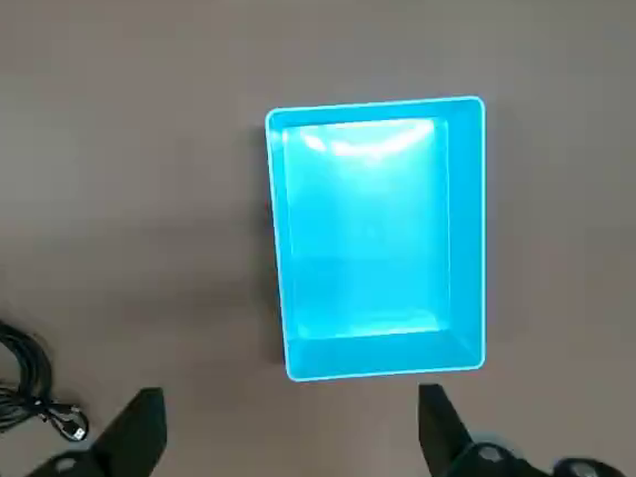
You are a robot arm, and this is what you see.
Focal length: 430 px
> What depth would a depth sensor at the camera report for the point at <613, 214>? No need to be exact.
586 millimetres
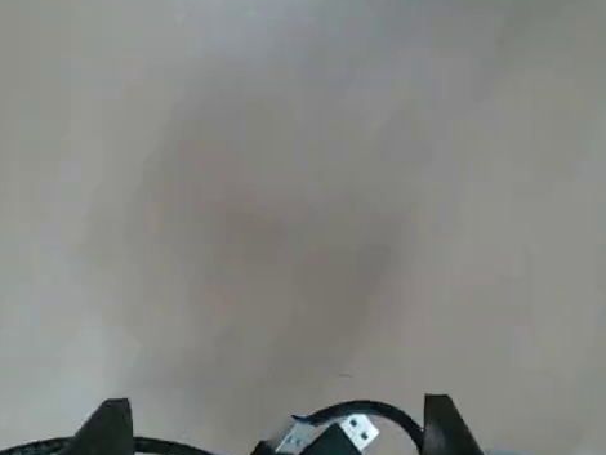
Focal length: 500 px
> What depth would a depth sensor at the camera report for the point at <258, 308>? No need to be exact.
384 millimetres
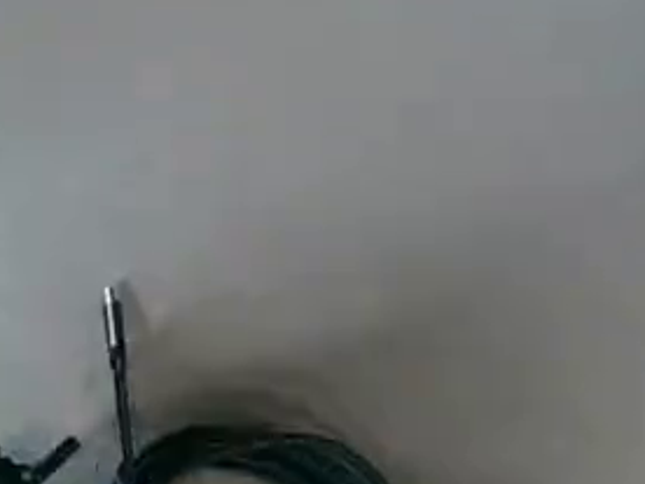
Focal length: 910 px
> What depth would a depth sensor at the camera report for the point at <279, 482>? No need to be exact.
433 millimetres
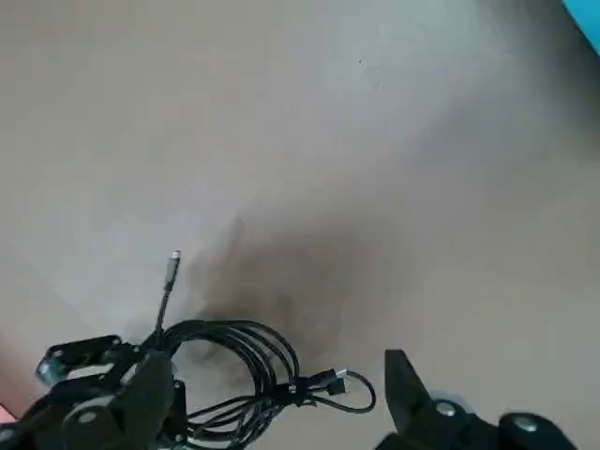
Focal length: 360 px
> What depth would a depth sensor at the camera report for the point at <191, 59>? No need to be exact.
369 millimetres
